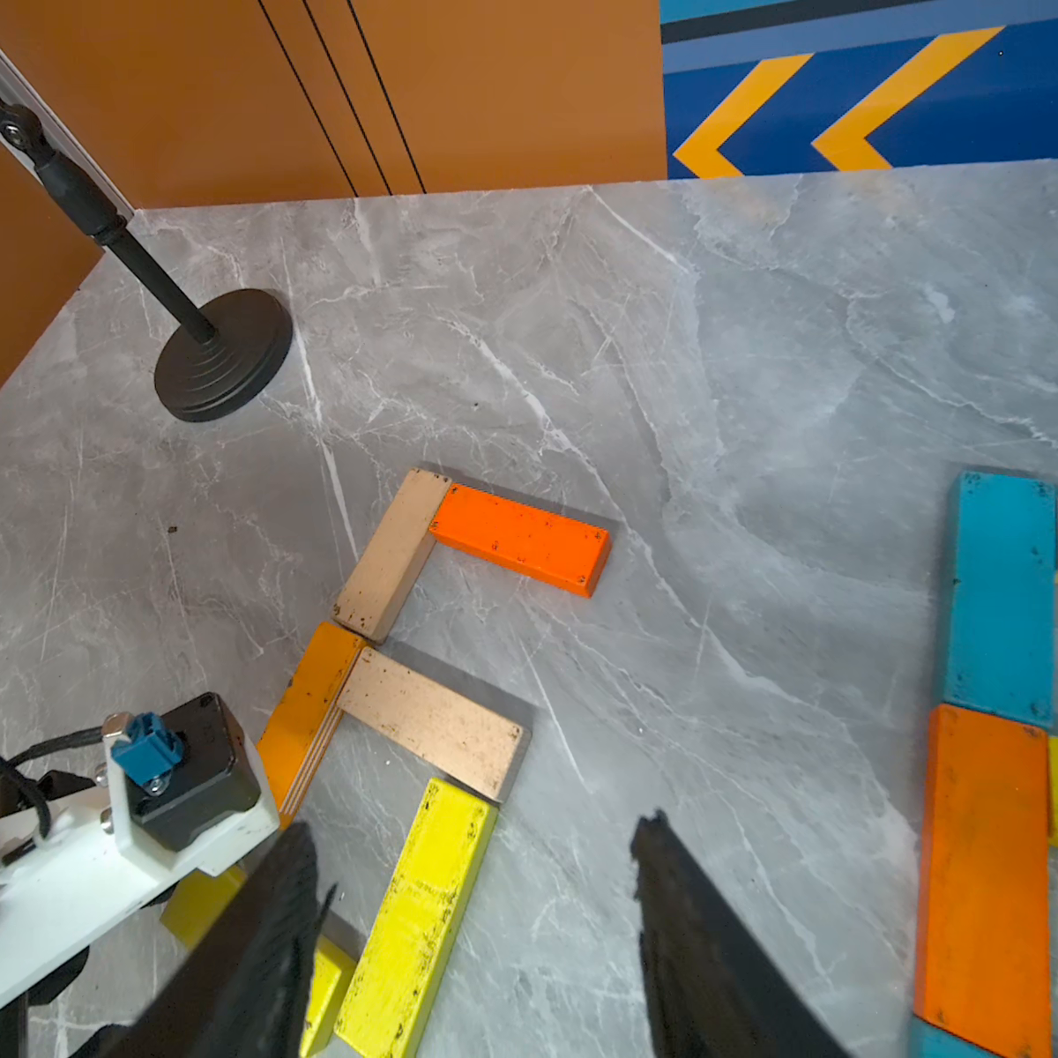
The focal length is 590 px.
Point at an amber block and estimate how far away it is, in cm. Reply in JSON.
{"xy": [304, 715], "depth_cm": 28.3}
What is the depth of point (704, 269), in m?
0.350
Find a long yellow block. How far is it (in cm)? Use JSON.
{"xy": [427, 917], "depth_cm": 22.7}
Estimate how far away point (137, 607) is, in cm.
37.2
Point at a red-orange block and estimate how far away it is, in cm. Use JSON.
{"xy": [519, 540], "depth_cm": 29.0}
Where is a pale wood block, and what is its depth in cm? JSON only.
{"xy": [391, 555], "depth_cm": 31.0}
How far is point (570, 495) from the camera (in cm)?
30.8
